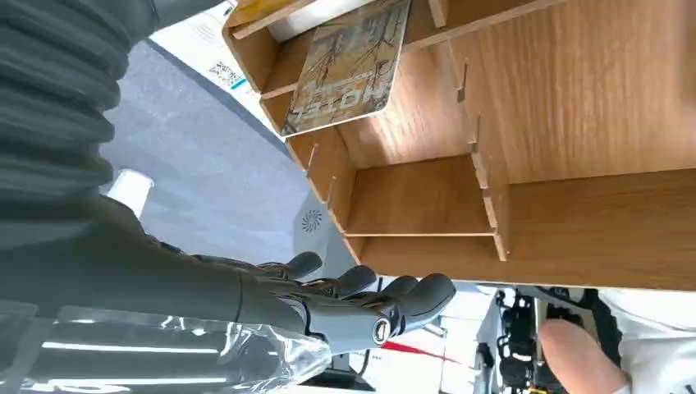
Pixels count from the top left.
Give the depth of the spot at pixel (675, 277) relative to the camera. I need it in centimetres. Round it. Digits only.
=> 15
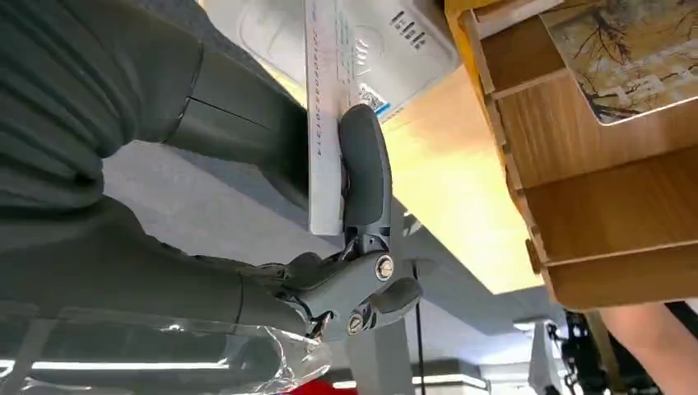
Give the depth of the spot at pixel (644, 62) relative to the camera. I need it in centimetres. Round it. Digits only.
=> 12
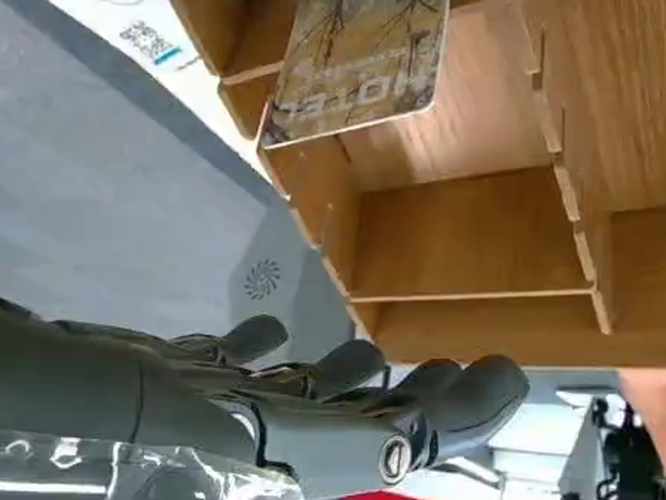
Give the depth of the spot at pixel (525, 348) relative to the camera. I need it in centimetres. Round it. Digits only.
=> 24
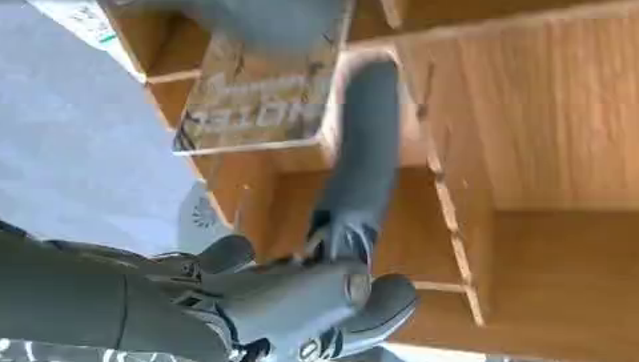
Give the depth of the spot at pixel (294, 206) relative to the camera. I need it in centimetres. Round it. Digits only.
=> 27
